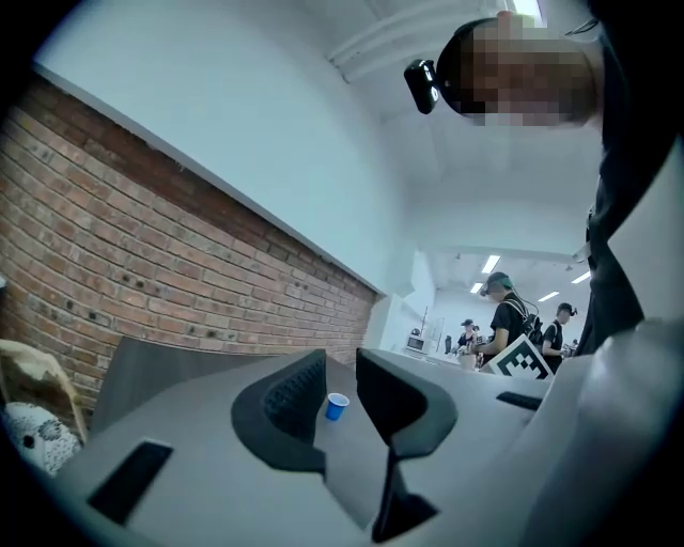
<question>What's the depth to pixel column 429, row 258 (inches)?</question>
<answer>~152.2 inches</answer>
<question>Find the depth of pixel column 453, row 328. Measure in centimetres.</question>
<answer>~470.1 centimetres</answer>
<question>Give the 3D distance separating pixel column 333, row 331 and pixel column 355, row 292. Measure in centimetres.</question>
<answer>~42.9 centimetres</answer>
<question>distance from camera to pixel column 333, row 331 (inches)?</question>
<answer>~53.0 inches</answer>
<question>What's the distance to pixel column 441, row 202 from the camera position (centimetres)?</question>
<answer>~194.2 centimetres</answer>
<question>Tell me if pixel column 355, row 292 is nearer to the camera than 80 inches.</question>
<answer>yes</answer>
